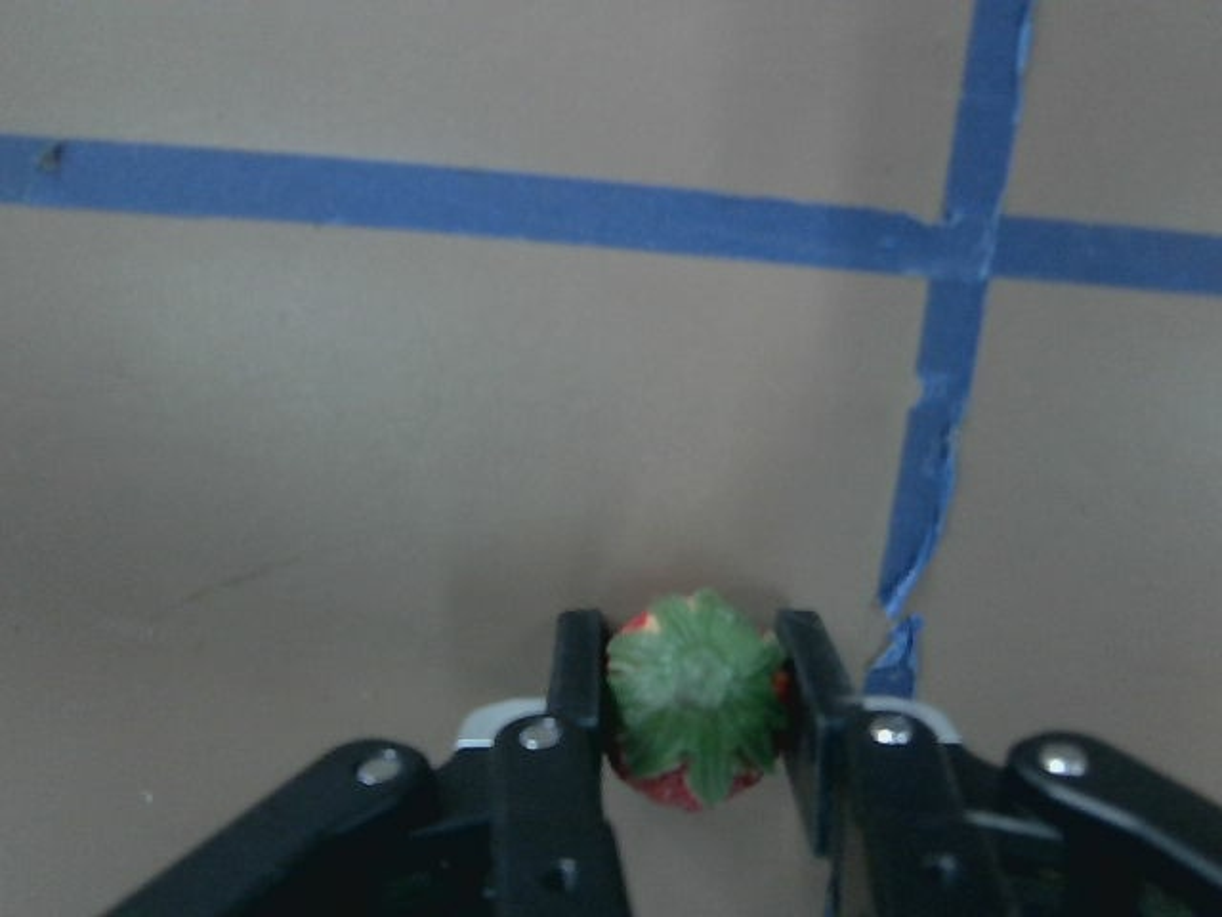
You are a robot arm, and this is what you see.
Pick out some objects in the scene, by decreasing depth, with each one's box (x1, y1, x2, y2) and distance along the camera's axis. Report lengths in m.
- blue tape: [995, 218, 1222, 294], 0.144 m
- blue tape: [867, 0, 1033, 695], 0.138 m
- blue tape: [0, 136, 953, 275], 0.131 m

